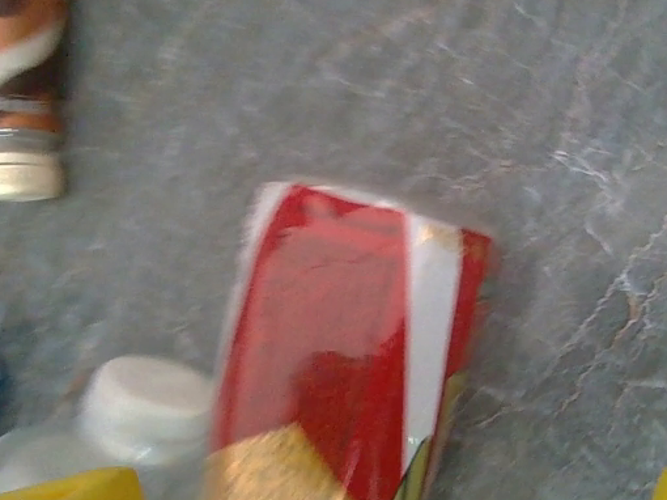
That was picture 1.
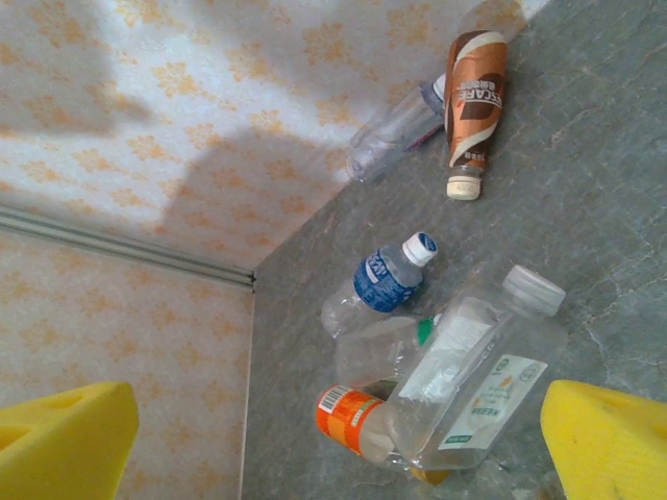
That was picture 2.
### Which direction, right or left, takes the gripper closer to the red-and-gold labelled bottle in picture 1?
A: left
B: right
A

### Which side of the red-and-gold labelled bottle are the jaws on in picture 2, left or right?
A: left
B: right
A

